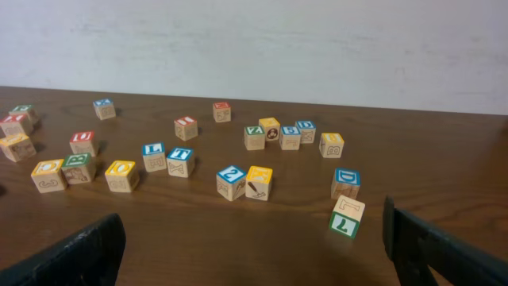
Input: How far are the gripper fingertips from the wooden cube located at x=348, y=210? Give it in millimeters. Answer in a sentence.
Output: The wooden cube located at x=348, y=210 sits 224 mm from the gripper's fingertips.
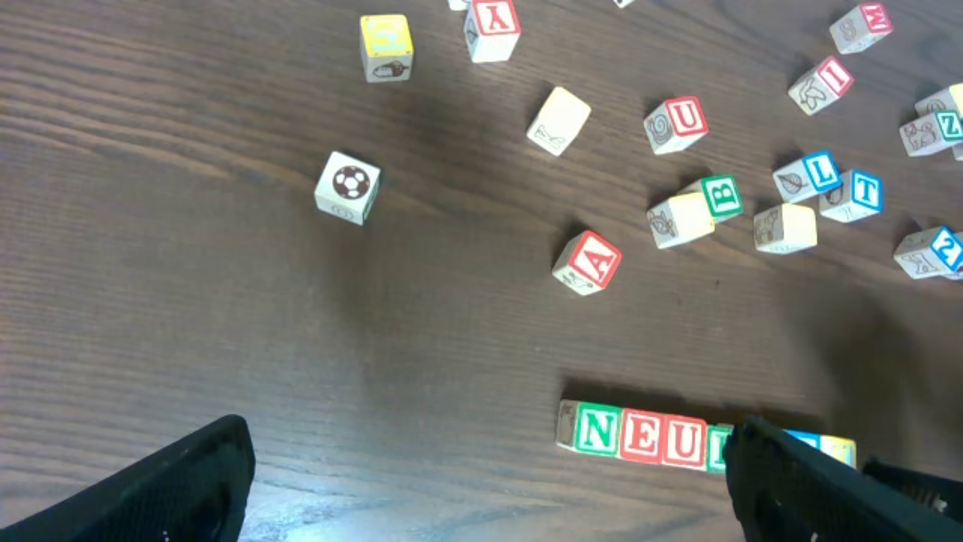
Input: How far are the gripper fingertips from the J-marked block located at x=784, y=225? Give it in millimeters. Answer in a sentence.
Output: The J-marked block located at x=784, y=225 sits 354 mm from the gripper's fingertips.
